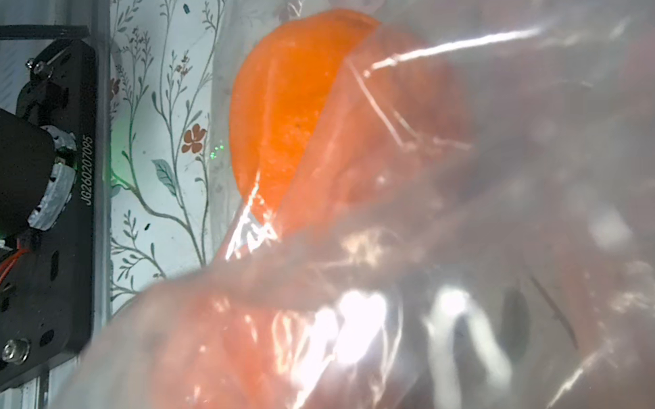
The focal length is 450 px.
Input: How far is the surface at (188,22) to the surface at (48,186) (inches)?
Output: 4.4
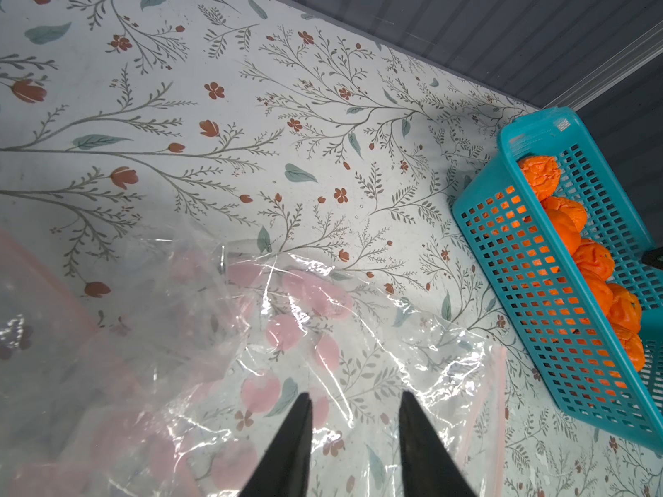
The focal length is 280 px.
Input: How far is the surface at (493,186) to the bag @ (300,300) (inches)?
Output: 8.8
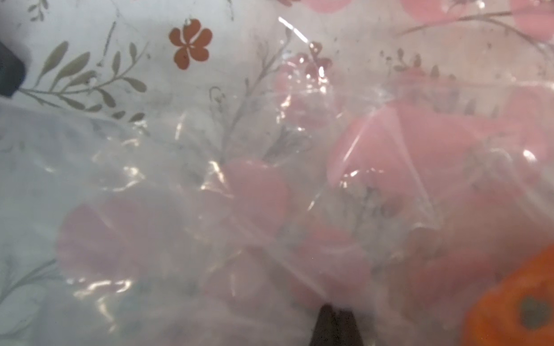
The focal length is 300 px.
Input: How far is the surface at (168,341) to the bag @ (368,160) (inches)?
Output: 3.4
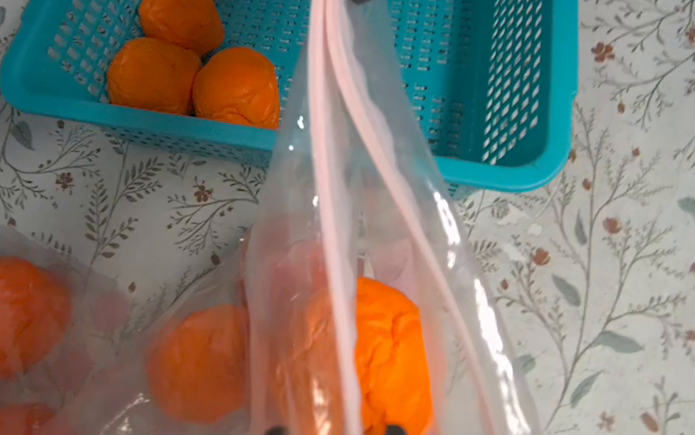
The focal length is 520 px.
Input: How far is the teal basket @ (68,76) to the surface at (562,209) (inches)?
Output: 14.3
